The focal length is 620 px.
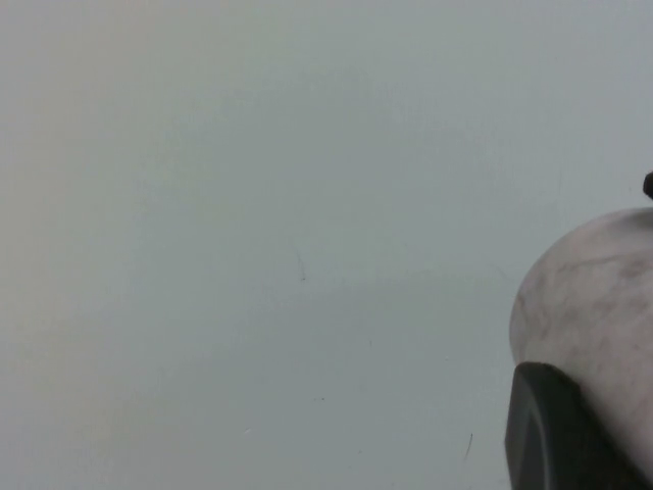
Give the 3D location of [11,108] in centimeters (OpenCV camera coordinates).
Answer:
(-16.5, -7.4, 32.6)

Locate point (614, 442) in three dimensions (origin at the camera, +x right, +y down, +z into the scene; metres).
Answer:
(0.039, 0.026, 0.086)

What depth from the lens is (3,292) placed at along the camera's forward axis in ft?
1.045

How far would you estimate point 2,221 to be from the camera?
32.1 cm

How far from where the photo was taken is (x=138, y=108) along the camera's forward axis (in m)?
0.326

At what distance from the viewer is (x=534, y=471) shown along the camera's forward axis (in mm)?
103

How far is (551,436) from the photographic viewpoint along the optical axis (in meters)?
0.090

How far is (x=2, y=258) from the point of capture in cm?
32.0

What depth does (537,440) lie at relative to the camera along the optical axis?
0.328 feet

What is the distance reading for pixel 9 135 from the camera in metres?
0.325
